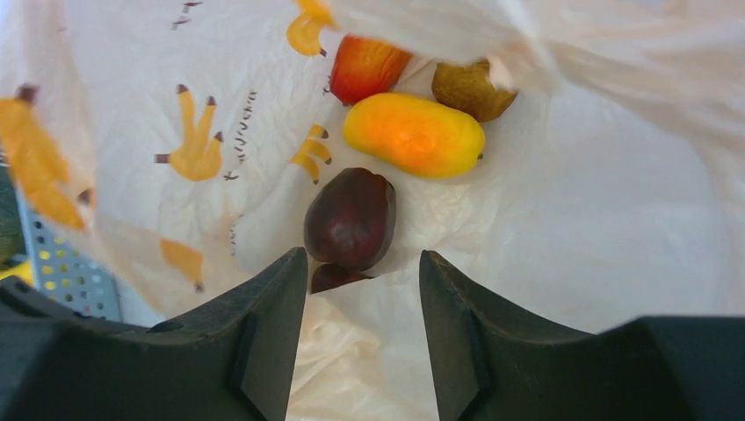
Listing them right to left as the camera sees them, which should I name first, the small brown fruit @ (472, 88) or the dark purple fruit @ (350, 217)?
the small brown fruit
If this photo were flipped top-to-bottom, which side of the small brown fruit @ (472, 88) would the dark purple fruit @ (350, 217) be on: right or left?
left
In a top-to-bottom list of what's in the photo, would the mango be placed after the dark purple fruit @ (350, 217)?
no
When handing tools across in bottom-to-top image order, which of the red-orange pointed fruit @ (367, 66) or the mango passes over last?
the red-orange pointed fruit
